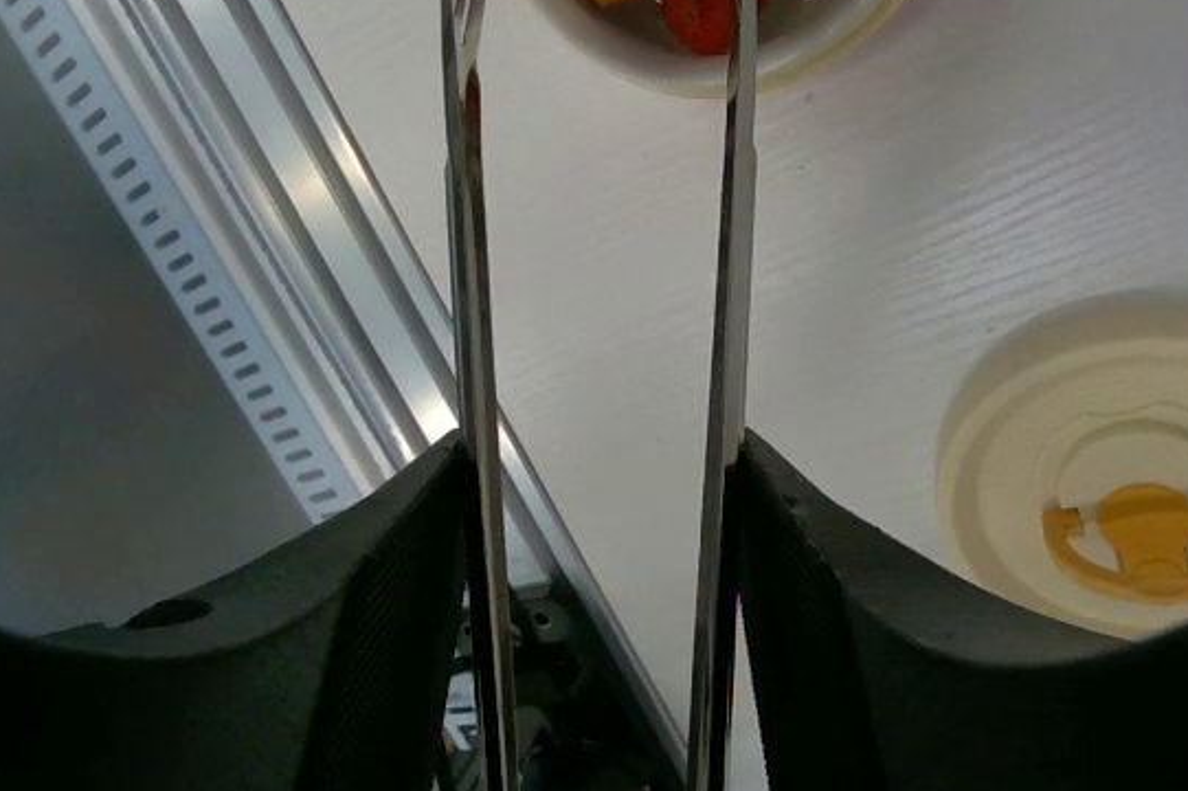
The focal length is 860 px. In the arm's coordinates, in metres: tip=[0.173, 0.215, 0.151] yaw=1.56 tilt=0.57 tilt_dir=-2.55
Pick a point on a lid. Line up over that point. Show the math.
Lid: at (1132, 455)
Where the gripper would land: (755, 223)
Error right in the image ≈ 0.116 m
Error up in the image ≈ -0.051 m
Image right, in the arm's axes = (cos(yaw), sin(yaw)) = (cos(1.56), sin(1.56)) = (0.011, 1.000)
Image up, in the arm's axes = (-sin(yaw), cos(yaw)) = (-1.000, 0.011)
Move = error right × image right + error up × image up = 0.116 × (0.011, 1.000) + (-0.051) × (-1.000, 0.011) = (0.052, 0.115) m
Target = tip + move = (0.173, 0.215) + (0.052, 0.115) = (0.225, 0.330) m
Length of the move = √(0.052² + 0.115²) = 0.126 m
Lined up to begin with (within 0.02 m)? 0.126 ≥ 0.02, so no
